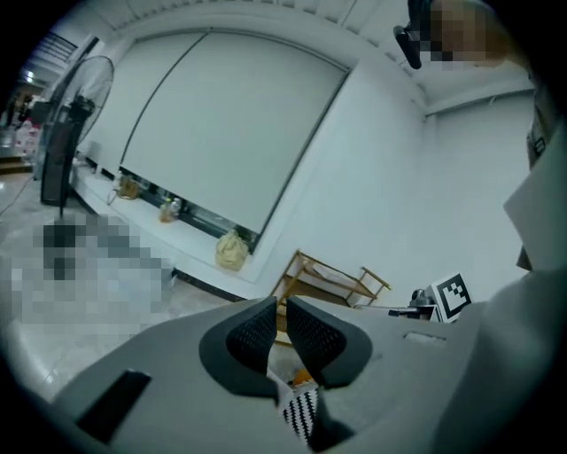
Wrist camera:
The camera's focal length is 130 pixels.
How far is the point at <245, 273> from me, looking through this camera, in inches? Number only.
39.5

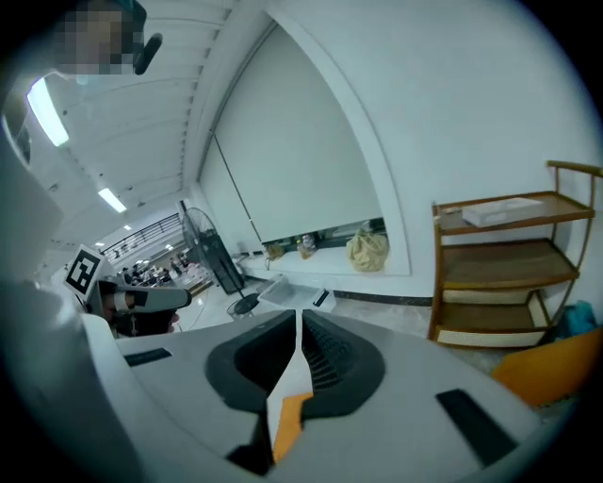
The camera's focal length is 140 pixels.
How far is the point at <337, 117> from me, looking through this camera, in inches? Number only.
29.5

